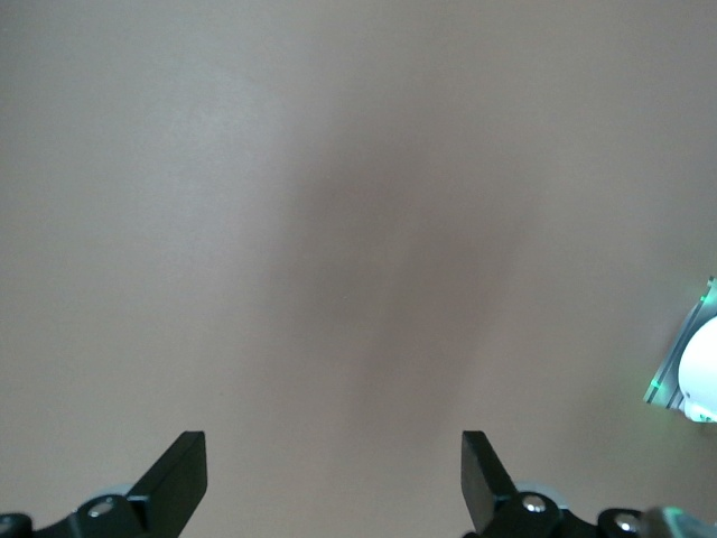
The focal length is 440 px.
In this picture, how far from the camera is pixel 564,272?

About 52.2 cm.

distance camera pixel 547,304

About 52.7 cm.

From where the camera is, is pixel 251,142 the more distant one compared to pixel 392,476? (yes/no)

No.

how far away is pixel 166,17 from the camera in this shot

About 37.2 cm.

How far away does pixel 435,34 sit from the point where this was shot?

About 42.4 cm.

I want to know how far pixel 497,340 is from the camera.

About 52.4 cm.

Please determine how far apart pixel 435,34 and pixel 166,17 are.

About 24.7 cm.

